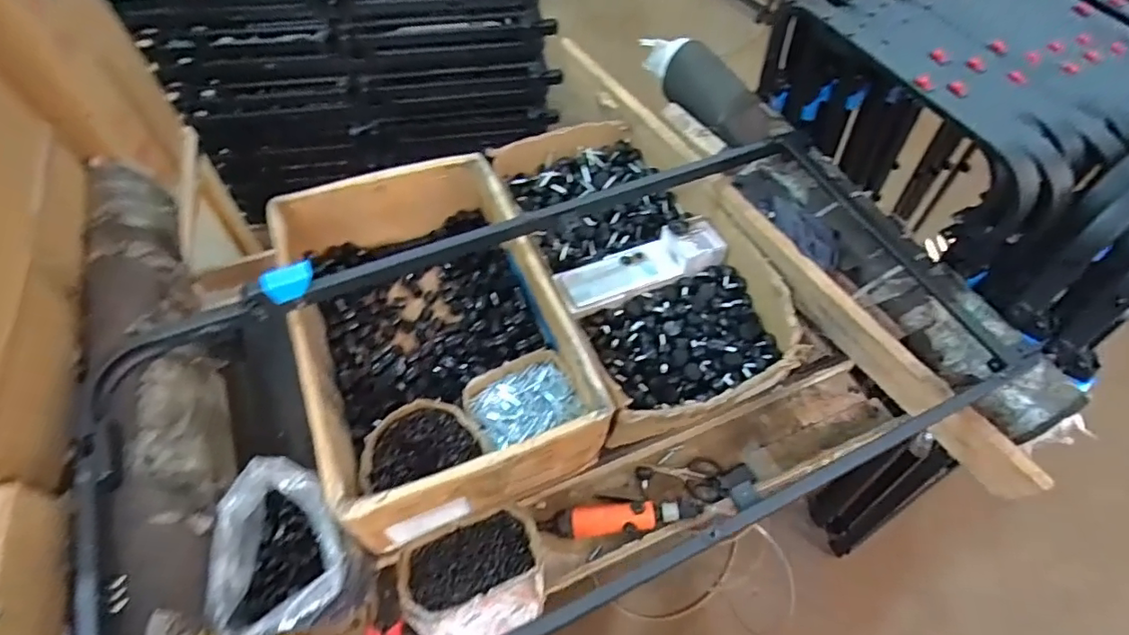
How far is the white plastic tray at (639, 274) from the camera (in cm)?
93.0
